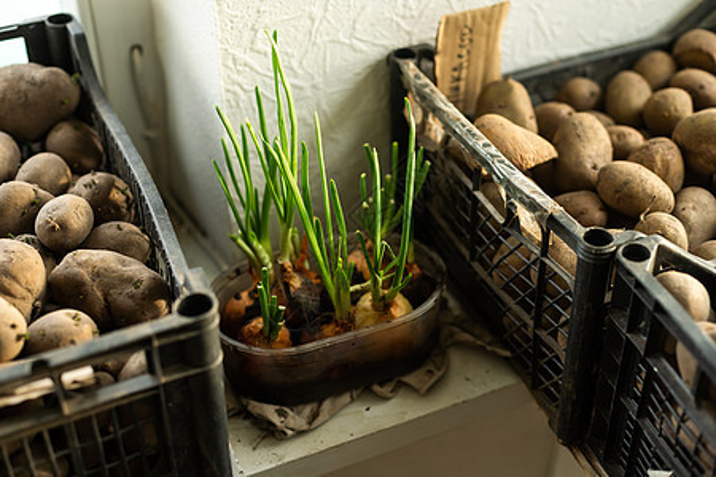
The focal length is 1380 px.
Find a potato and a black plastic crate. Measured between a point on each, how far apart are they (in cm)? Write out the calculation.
Potato: pixel (108, 288), depth ≈ 105.1 cm
Black plastic crate: pixel (514, 256), depth ≈ 116.8 cm
Difference in the image plane ≈ 32.2 cm
Depth difference = 116.8 − 105.1 = 11.7 cm
Distance = √(difference in the image plane² + depth difference²) = √(32.2² + 11.7²) = 34.3 cm
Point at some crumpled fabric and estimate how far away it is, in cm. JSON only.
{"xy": [387, 390], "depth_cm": 122.1}
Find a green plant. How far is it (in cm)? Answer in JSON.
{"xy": [304, 204], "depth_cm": 118.1}
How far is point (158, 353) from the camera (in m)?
0.949
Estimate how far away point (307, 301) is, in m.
1.200
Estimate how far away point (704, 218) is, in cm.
118.6
